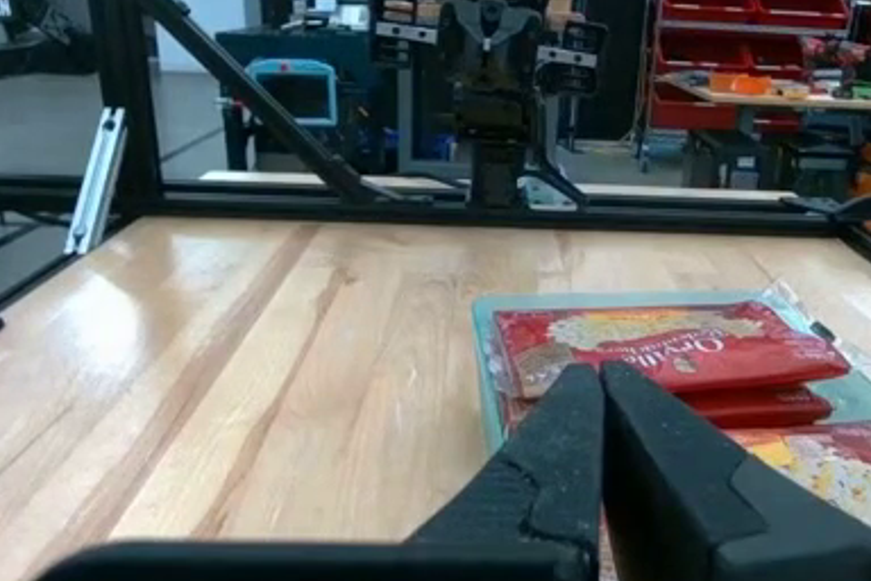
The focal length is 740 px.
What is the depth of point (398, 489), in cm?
36.6
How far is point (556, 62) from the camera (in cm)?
57.7
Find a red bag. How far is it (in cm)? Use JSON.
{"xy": [706, 348], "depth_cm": 36.6}
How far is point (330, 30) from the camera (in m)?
2.68
